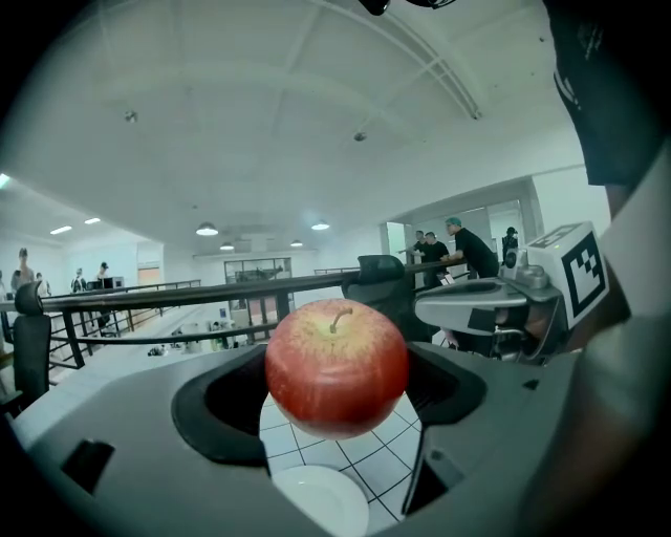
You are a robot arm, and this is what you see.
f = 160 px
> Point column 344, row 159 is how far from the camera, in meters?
3.324 meters
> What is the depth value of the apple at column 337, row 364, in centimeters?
6.6 centimeters
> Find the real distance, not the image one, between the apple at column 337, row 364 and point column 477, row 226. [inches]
204.2 inches
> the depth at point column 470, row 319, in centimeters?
10.9 centimeters
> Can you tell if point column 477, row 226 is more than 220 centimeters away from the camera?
yes
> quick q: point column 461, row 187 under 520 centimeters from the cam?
yes
